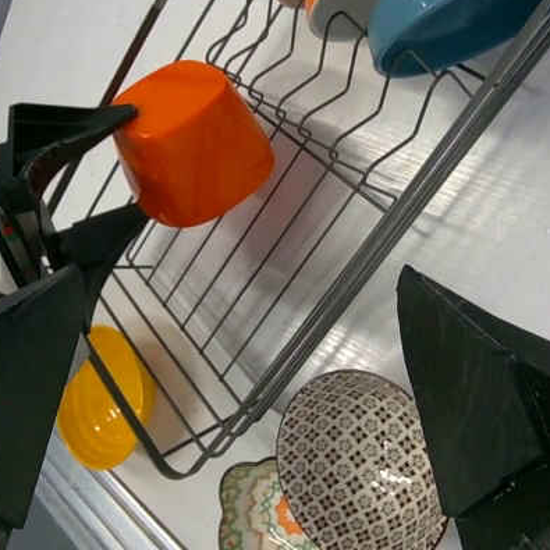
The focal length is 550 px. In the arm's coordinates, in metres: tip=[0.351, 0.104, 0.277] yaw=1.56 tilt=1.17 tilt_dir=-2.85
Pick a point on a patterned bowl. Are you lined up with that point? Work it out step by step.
Patterned bowl: pixel (352, 460)
Going straight down, the gripper lands at: (484, 304)
Offset right in the picture ≈ -0.087 m
Offset up in the picture ≈ -0.103 m
Picture right, in the arm's axes = (cos(yaw), sin(yaw)) = (cos(1.56), sin(1.56)) = (0.011, 1.000)
Picture up, in the arm's axes = (-sin(yaw), cos(yaw)) = (-1.000, 0.011)
Move = offset right × picture right + offset up × picture up = -0.087 × (0.011, 1.000) + (-0.103) × (-1.000, 0.011) = (0.102, -0.088) m
Target = tip + move = (0.351, 0.104) + (0.102, -0.088) = (0.453, 0.016) m
Distance to move = √(0.102² + (-0.088)²) = 0.135 m
Lined up (within 0.02 m)? 0.135 ≥ 0.02, so no
